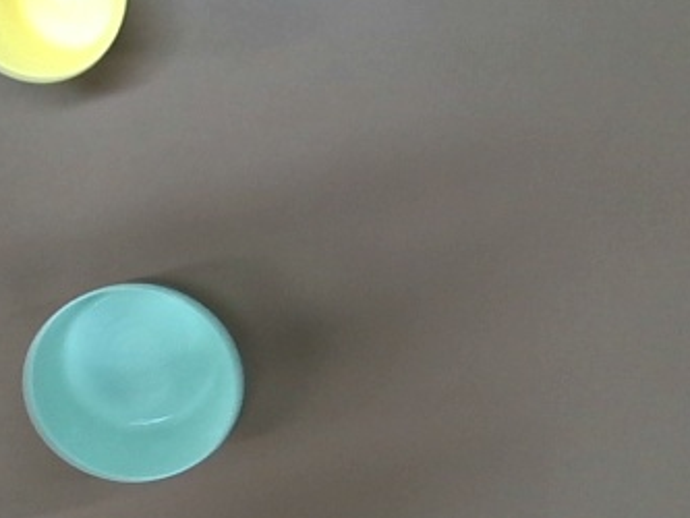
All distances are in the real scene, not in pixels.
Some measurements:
Straight-line distance, the point at 651,69 to the point at 212,133?
0.247m
Looking at this photo, what's the depth of the point at 562,434?
0.537m
depth from camera for the point at 554,187
0.489m
